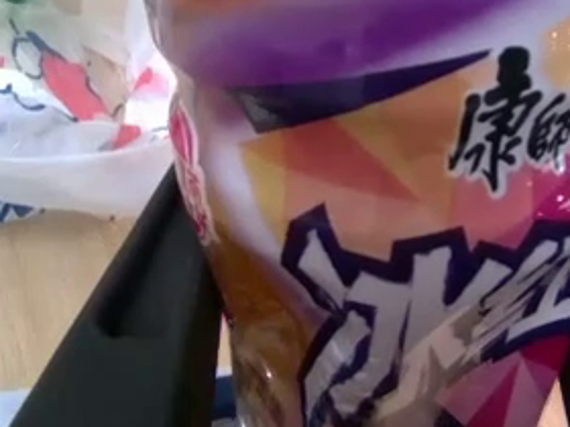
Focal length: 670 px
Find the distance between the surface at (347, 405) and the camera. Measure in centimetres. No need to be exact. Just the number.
9
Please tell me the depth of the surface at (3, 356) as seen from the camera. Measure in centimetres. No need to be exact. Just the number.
23
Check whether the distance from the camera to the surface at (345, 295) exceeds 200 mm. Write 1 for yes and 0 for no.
0
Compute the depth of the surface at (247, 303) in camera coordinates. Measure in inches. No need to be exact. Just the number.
4
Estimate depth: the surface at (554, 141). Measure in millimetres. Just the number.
69
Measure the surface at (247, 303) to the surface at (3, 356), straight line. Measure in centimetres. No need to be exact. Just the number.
16
